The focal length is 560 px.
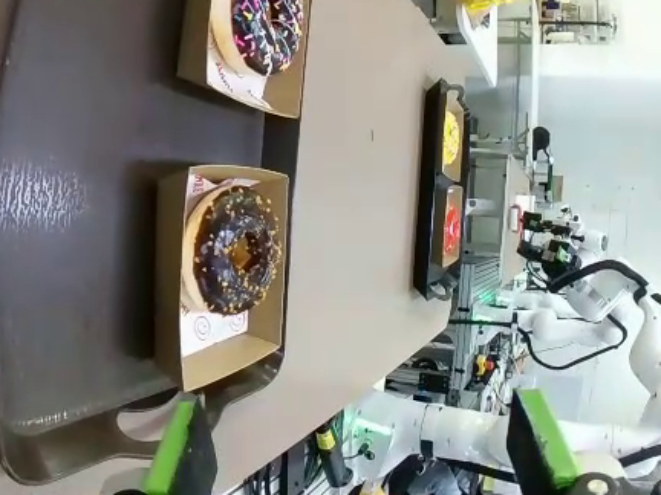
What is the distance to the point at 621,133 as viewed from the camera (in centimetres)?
405.5

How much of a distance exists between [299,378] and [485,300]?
2476 millimetres

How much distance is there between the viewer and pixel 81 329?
0.993 feet

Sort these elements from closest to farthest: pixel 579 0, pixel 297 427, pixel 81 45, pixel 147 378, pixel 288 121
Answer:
pixel 81 45, pixel 147 378, pixel 288 121, pixel 297 427, pixel 579 0

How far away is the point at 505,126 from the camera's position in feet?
13.62

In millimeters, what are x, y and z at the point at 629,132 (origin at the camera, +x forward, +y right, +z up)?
(4029, 2452, 944)

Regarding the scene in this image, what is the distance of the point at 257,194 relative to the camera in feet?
1.33

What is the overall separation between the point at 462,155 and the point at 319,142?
0.54 meters

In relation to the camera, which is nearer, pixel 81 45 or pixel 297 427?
pixel 81 45

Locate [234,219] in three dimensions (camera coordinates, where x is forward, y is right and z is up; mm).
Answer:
(378, -66, 19)

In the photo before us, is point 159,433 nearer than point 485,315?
Yes

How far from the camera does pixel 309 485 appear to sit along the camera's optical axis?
3.147 feet

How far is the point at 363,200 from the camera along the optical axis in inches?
27.41

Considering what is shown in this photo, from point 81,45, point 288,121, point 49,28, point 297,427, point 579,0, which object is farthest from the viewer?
point 579,0

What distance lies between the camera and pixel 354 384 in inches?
28.43

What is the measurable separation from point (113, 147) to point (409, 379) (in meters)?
2.73

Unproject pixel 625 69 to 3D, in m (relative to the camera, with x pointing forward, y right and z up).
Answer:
(3.768, 2.302, 1.398)

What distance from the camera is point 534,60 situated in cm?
391.3

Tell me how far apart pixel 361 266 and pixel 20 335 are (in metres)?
0.49

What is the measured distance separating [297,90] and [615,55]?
4299 millimetres

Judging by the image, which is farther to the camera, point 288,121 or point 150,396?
point 288,121

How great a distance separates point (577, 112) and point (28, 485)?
470.4 centimetres

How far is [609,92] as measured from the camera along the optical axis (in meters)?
3.92
